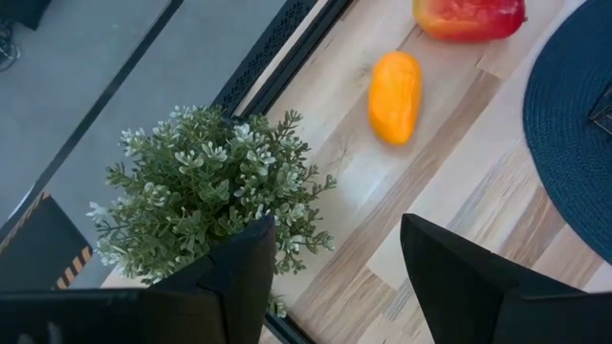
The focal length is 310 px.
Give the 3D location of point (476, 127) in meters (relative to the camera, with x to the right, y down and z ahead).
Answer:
(0.195, -0.055, 0.358)

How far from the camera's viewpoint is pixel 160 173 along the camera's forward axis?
216 millimetres

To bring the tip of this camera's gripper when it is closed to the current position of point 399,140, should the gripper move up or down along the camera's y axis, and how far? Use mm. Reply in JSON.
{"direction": "up", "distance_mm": 57}

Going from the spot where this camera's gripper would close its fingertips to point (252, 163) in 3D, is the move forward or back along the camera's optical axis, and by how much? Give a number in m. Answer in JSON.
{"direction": "forward", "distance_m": 0.110}

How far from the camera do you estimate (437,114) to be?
1.222 ft

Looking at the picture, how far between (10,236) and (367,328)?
2196 mm

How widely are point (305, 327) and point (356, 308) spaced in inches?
2.58

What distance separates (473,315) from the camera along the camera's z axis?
2.61 inches

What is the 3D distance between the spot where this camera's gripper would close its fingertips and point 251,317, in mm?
43

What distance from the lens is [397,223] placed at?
1.181 feet

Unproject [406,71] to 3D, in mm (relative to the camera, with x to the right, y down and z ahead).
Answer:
(109, -117, 346)

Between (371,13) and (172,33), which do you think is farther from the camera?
(172,33)

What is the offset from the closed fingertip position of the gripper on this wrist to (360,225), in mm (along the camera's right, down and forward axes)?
(52, 41, 261)

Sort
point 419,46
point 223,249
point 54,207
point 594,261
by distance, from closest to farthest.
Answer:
point 223,249, point 594,261, point 419,46, point 54,207

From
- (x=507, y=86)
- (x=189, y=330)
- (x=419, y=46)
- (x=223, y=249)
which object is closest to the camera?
(x=189, y=330)

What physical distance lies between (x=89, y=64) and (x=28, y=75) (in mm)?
480

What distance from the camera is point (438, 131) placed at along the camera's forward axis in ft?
1.21

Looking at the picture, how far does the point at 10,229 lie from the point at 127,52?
1.19 metres

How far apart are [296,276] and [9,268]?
6.855 ft

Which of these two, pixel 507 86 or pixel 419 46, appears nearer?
pixel 507 86

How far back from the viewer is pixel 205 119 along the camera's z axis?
0.25 m

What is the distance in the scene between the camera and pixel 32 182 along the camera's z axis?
173.4 centimetres

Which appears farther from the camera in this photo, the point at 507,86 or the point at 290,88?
the point at 290,88

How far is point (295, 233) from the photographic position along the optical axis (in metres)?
0.24

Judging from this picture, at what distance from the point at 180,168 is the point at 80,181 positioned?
183.3cm

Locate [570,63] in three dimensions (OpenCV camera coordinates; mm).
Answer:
(293, -125, 343)

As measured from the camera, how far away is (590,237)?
0.31 metres
